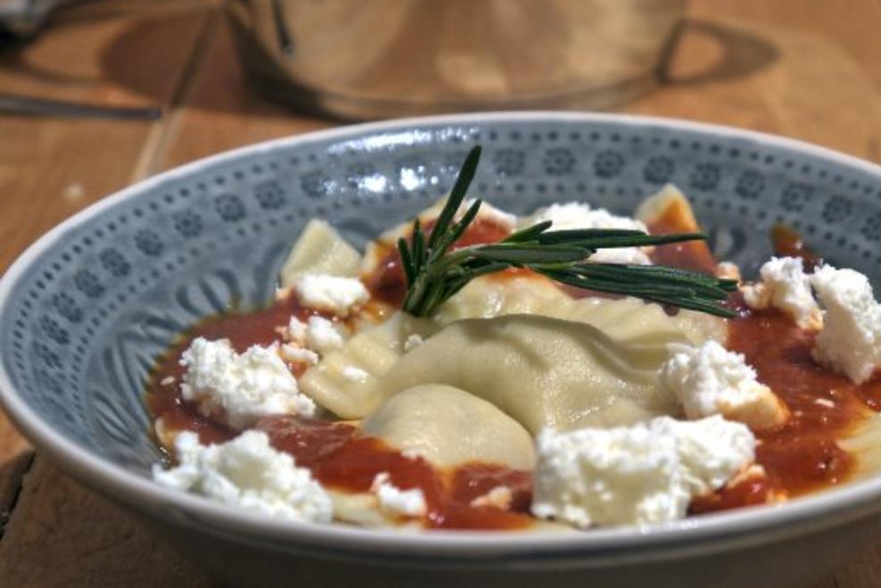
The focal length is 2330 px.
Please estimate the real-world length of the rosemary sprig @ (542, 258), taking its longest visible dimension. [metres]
That's around 0.068 metres.
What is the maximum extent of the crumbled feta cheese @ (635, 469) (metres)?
Roughly 0.037 metres.
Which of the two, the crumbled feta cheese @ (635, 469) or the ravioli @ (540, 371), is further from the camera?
the ravioli
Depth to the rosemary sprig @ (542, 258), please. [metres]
It's about 0.465 metres away.
